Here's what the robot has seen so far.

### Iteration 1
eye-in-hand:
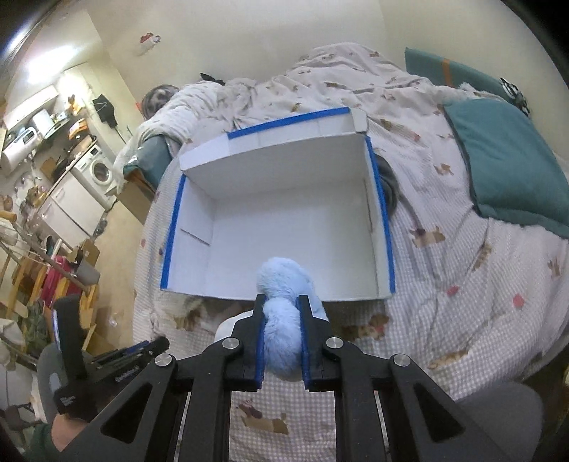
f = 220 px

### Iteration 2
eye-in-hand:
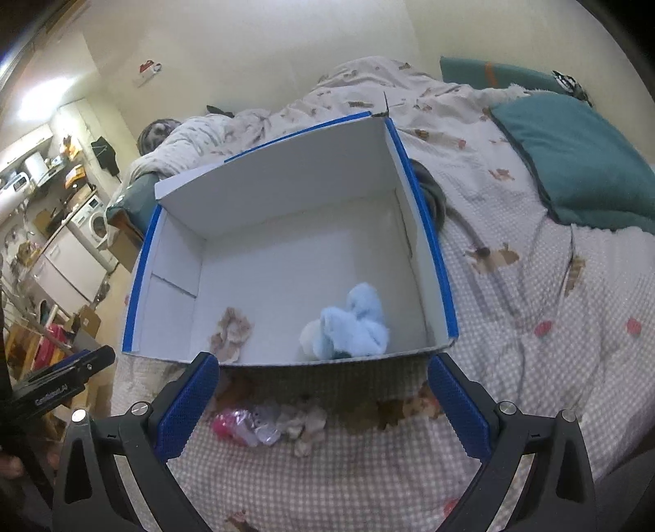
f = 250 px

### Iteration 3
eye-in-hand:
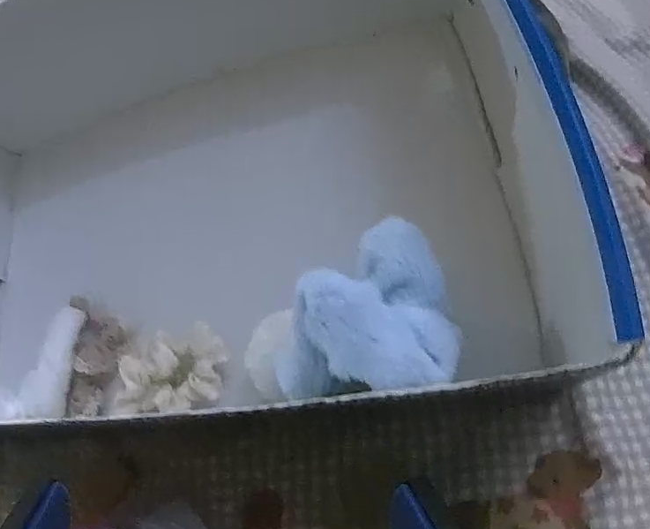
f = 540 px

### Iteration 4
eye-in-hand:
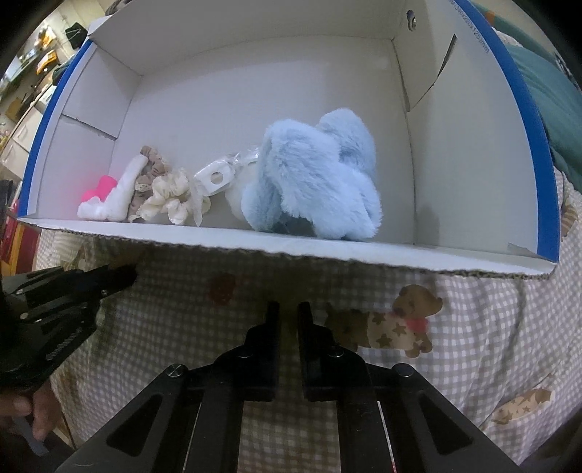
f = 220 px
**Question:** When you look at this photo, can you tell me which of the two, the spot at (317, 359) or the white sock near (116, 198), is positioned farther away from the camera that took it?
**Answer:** the white sock near (116, 198)

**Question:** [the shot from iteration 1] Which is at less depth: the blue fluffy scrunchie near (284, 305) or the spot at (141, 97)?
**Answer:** the blue fluffy scrunchie near (284, 305)

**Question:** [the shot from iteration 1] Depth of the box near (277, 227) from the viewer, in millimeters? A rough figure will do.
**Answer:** 413 millimetres

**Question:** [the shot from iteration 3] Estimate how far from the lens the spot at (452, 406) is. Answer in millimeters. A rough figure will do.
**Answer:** 227 millimetres

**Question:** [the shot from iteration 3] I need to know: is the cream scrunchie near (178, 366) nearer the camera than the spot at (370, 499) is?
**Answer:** nope

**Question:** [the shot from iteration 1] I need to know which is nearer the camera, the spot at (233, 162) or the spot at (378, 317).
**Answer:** the spot at (378, 317)

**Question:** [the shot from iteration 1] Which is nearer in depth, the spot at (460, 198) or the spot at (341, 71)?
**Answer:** the spot at (460, 198)

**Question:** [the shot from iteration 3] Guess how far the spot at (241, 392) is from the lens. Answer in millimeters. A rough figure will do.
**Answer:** 250 millimetres

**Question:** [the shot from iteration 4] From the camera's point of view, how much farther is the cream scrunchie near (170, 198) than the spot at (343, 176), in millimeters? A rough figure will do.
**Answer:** 74 millimetres

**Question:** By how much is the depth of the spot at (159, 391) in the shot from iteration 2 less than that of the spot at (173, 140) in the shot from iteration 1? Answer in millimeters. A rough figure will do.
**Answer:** 403 millimetres

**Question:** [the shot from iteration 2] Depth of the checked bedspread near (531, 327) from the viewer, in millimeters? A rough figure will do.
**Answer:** 198 millimetres

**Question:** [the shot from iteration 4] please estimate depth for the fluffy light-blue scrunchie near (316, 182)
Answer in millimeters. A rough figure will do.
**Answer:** 70 millimetres

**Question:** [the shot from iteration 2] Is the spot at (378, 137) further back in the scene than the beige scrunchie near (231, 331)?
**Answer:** nope

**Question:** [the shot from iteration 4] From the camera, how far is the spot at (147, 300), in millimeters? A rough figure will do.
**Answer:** 153 millimetres

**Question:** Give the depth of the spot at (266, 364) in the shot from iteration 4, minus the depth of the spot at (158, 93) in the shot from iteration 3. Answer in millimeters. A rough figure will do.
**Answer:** -265 millimetres

